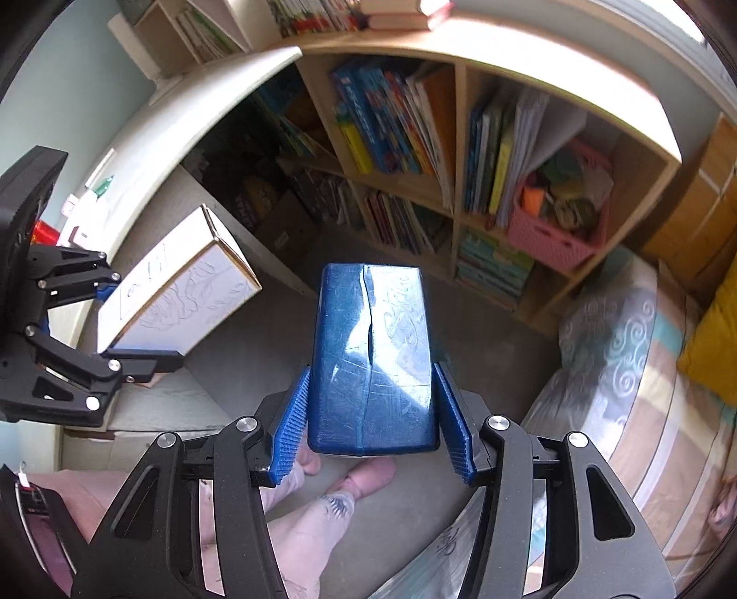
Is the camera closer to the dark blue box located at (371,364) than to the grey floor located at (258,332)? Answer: yes
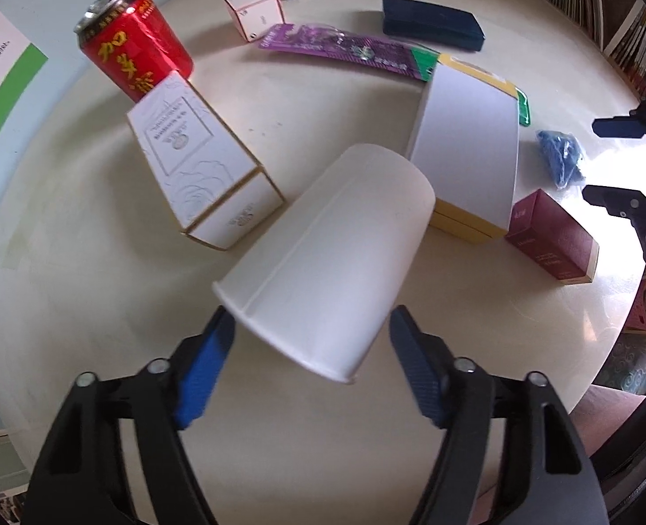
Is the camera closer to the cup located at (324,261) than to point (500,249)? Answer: yes
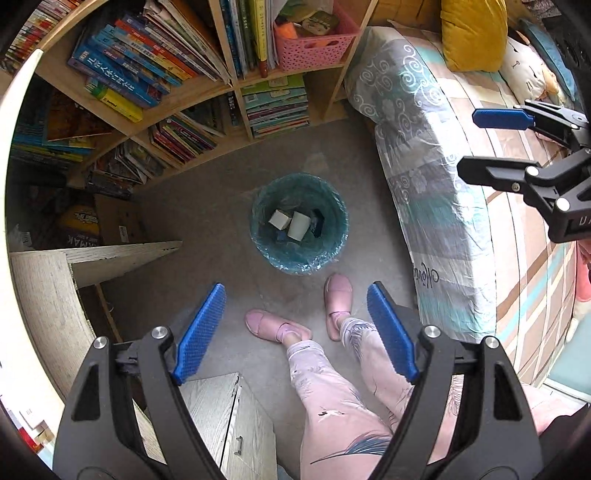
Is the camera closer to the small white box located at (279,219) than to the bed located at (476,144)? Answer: no
